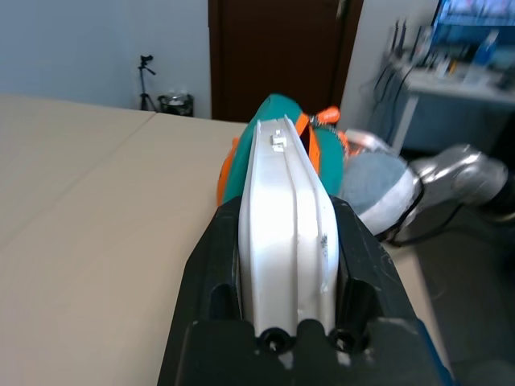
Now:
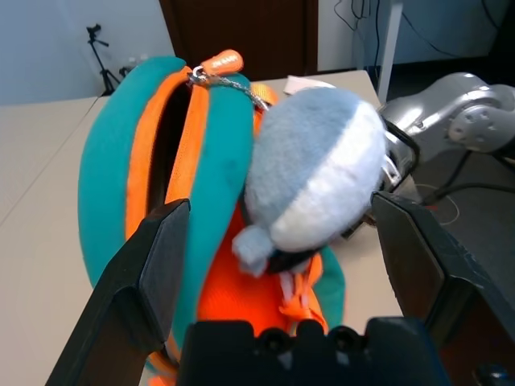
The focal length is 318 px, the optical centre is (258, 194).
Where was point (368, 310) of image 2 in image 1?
hidden
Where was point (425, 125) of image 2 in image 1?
[436, 177]
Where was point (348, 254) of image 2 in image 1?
hidden
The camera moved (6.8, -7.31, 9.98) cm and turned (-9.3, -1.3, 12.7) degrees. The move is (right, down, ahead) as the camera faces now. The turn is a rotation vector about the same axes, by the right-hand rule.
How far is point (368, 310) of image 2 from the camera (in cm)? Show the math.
Match in image 1: hidden, so can't triangulate
Depth ~ 31.0 cm
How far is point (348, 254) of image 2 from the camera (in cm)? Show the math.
Match in image 1: hidden, so can't triangulate
Depth ~ 36.0 cm
